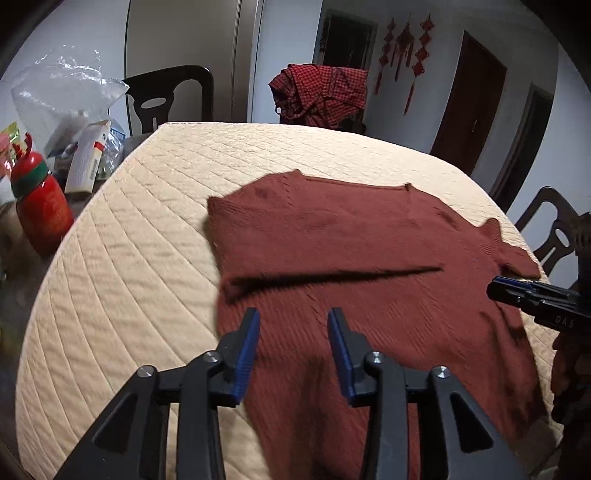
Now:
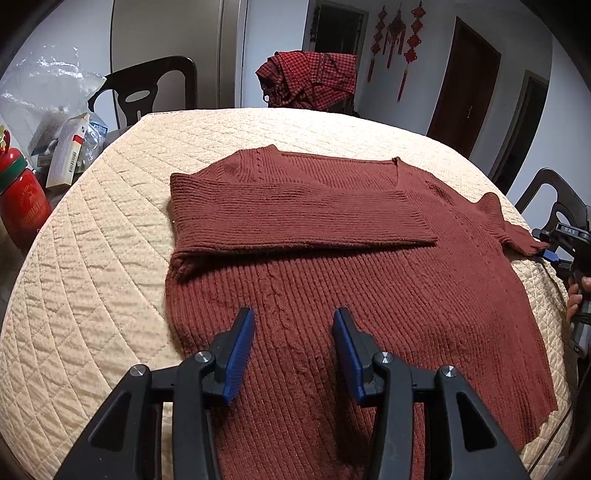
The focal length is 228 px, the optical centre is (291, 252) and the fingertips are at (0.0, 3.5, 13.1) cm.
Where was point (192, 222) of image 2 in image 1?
[237, 248]
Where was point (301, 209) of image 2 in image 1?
[330, 236]
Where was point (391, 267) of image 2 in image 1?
[405, 290]
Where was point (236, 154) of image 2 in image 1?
[265, 178]
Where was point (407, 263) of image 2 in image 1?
[418, 287]
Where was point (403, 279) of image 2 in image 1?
[415, 301]
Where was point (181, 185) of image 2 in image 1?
[220, 209]
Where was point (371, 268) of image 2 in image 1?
[389, 292]
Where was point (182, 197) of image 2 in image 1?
[223, 222]
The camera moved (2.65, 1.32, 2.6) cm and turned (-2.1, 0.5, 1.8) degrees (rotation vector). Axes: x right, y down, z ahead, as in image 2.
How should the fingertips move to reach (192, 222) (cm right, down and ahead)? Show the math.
Same point in image 1: (237, 248)
Lens distortion: too large to triangulate
Estimated depth ≈ 15.6 cm
Right of the camera ≈ -7.3 cm
Down from the camera ≈ -2.2 cm
Offset = (right, down, depth) − fingertips = (-7.3, -2.2, 15.6) − (0.0, 3.5, 13.1) = (-7.3, -5.7, 2.5) cm
Between the fingers? no
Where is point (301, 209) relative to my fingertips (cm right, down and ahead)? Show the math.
Same point in image 1: (330, 236)
Lens distortion: small
Corrected for the turn = (330, 236) rotated by (2.1, -0.5, -1.8) degrees = (327, 226)
Shift in x = 327 − 301 = 26 px
Pixels from centre = 327 − 291 = 36 px
Depth = (focal length × move right − pixels from centre × move ahead) ÷ shift = (228 × 2.65 − 36 × 2.6) ÷ 26 = (604.2 − 93.6) ÷ 26 = 510.6 ÷ 26 = 19.6 cm
Right of the camera = (x − centre x) × depth ÷ focal length = (301 − 291) × 19.6 ÷ 228 = 0.9 cm
Down from the camera = (y − centre y) × depth ÷ focal length = (209 − 252) × 19.6 ÷ 228 = -3.7 cm
Offset = (right, down, depth) − fingertips = (0.9, -3.7, 19.6) − (0.0, 3.5, 13.1) = (0.9, -7.2, 6.5) cm
Between the fingers? no
